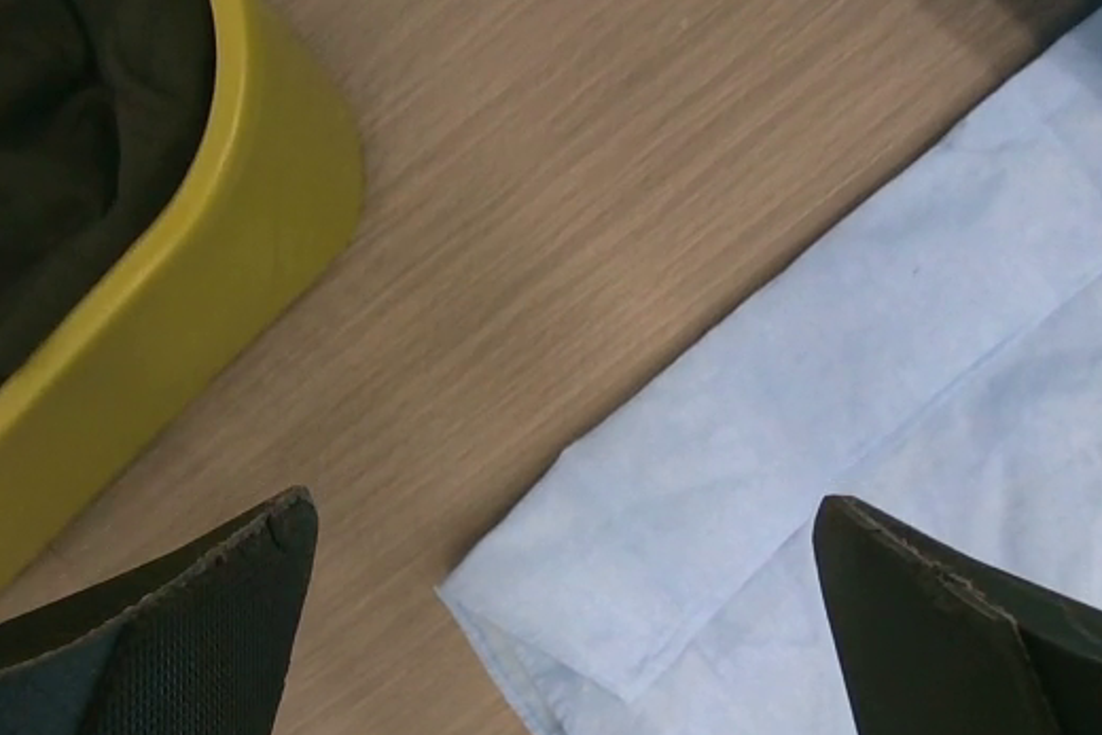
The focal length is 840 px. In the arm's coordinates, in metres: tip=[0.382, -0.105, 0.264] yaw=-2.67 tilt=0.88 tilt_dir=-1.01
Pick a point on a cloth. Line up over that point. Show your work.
Cloth: at (1016, 356)
Where the gripper would land: (631, 443)
Gap right in the image: about 0.173 m
Gap up in the image: about 0.040 m
Image right, in the arm's axes = (cos(yaw), sin(yaw)) = (cos(-2.67), sin(-2.67)) = (-0.891, -0.454)
Image up, in the arm's axes = (-sin(yaw), cos(yaw)) = (0.454, -0.891)
Move = gap right * image right + gap up * image up = 0.173 * (-0.891, -0.454) + 0.040 * (0.454, -0.891) = (-0.136, -0.114) m
Target = tip + move = (0.382, -0.105) + (-0.136, -0.114) = (0.246, -0.219) m
Distance to move = sqrt((-0.136)^2 + (-0.114)^2) = 0.177 m
Lined up before moving (within 0.02 m)? 0.177 >= 0.02, so no
